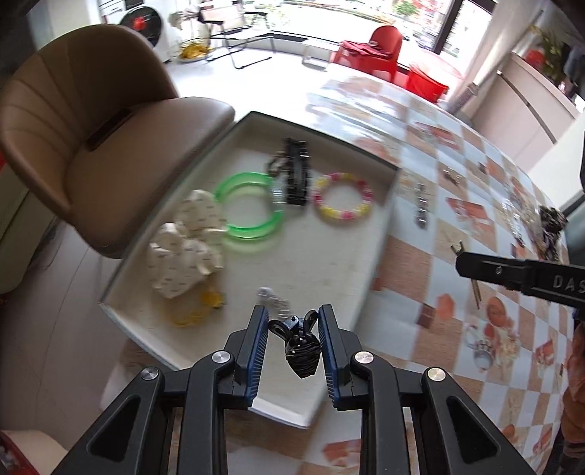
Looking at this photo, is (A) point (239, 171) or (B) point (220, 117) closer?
(A) point (239, 171)

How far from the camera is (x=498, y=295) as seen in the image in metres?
0.237

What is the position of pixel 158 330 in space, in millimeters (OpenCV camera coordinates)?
(-127, 86, 187)

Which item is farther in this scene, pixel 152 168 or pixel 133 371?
pixel 152 168

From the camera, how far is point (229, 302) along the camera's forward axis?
0.676ft

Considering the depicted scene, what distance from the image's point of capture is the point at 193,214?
0.186 m

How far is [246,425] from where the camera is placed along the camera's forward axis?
156mm

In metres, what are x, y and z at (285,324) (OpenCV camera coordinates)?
(-0.003, 0.043, 0.112)

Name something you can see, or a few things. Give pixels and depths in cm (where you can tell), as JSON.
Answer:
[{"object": "black hair clip", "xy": [296, 172], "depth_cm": 25.0}, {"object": "green bangle", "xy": [250, 206]}, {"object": "grey tray", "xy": [371, 253]}, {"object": "yellow ring", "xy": [193, 307]}, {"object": "white dotted scrunchie", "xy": [187, 248], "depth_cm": 18.0}, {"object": "brown chair", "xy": [97, 141]}]

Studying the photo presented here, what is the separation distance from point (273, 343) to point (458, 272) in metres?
0.165

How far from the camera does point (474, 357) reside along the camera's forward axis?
7.76 inches

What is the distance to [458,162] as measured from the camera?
345mm

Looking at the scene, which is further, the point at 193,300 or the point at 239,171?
the point at 239,171

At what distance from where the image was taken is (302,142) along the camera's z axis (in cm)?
26.1

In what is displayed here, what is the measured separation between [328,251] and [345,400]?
182mm

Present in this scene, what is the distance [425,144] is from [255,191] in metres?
0.312

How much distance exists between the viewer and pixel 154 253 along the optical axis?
190mm

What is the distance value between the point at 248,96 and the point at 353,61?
2.407ft
